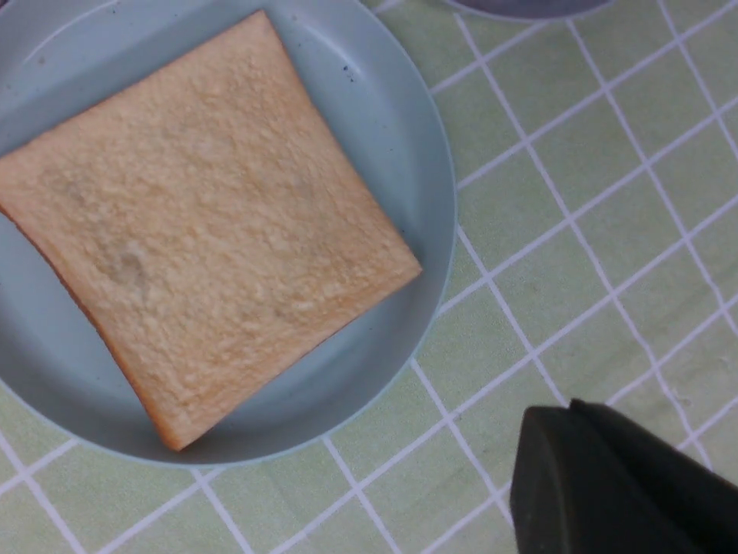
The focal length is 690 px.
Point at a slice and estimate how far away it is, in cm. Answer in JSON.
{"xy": [188, 201], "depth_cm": 24.4}
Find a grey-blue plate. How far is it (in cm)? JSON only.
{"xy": [62, 51], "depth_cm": 25.1}
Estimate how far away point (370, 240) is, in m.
0.261
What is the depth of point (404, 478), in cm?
28.4
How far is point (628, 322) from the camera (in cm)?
31.4
